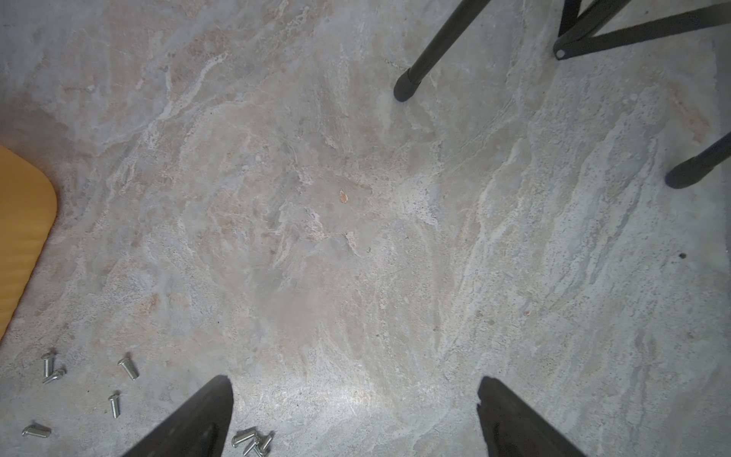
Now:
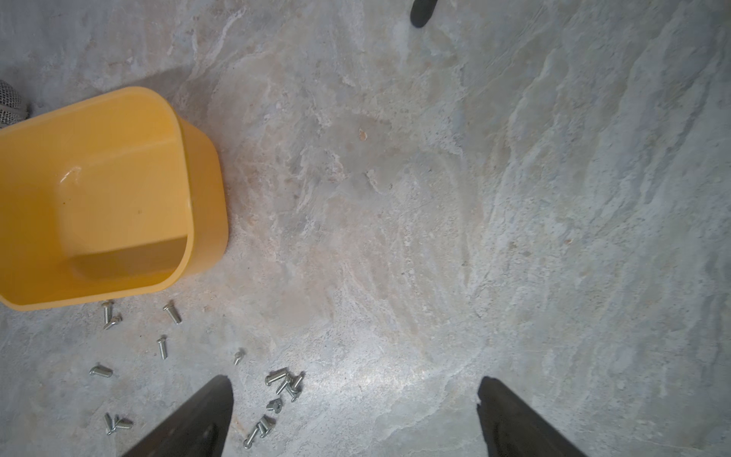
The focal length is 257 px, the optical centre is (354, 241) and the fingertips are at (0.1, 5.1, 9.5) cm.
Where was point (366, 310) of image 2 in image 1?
[340, 370]
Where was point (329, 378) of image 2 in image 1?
[300, 438]
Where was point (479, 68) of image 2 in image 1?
[454, 147]
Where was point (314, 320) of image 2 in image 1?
[286, 379]
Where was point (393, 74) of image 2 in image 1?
[375, 141]
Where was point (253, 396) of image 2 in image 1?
out of view
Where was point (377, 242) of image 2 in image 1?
[353, 303]
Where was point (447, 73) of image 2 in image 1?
[426, 147]
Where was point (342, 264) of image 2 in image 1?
[318, 323]
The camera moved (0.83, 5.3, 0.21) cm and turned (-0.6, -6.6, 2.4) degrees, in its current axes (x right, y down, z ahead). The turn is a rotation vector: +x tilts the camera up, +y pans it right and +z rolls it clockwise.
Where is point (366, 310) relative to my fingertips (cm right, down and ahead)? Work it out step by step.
In image 1: (340, 370)
Lens distortion: small, but non-square pixels can throw off triangulation
Depth by eye ≈ 25.4 cm
Right of the camera ≈ 1.2 cm
Down from the camera ≈ 6.3 cm
From the fingertips = (right, down, depth) - fingertips = (1.2, 6.3, 25.4) - (0.1, 5.1, 9.5) = (1.1, 1.2, 15.9) cm
Between the fingers? no
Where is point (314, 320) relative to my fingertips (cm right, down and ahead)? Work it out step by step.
In image 1: (286, 379)
Lens distortion: small, but non-square pixels can throw off triangulation
Depth by eye ≈ 26.4 cm
Right of the camera ≈ -4.1 cm
Down from the camera ≈ 7.6 cm
From the fingertips = (right, down, depth) - fingertips = (-4.1, 7.6, 26.4) - (0.1, 5.1, 9.5) = (-4.2, 2.5, 16.9) cm
Between the fingers? no
